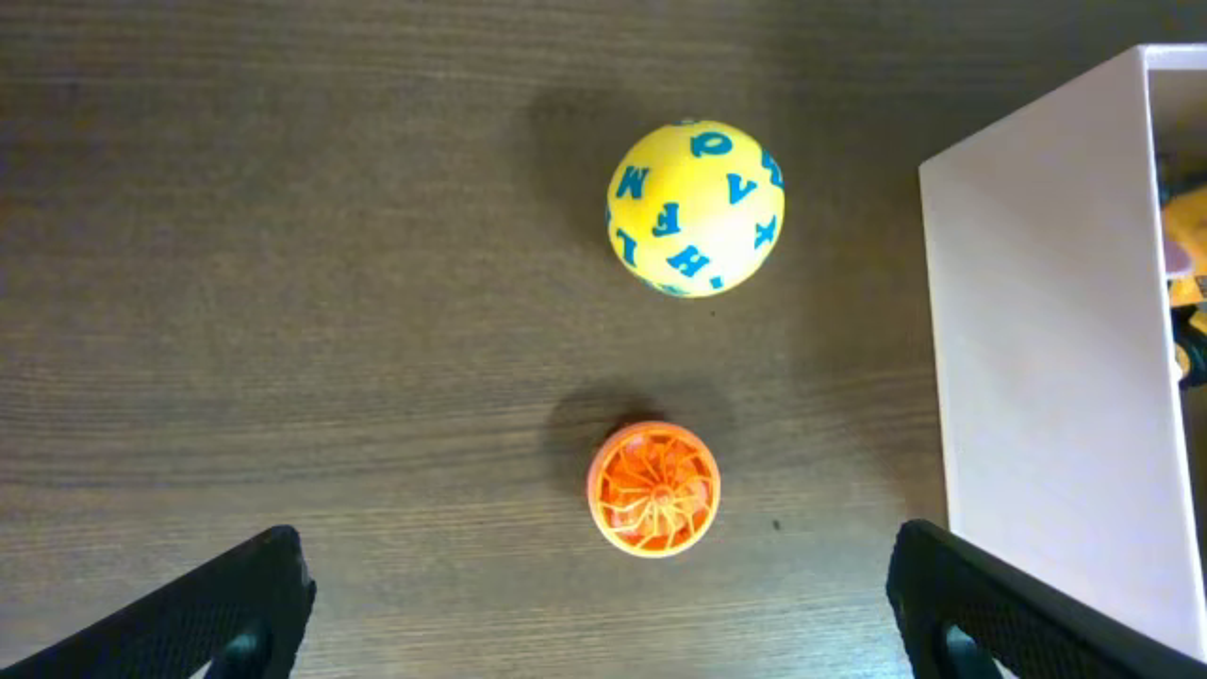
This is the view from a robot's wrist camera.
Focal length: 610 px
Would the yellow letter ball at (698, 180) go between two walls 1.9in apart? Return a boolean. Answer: false
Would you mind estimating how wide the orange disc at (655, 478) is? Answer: about 2.0in
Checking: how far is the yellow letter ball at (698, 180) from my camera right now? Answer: about 8.1in
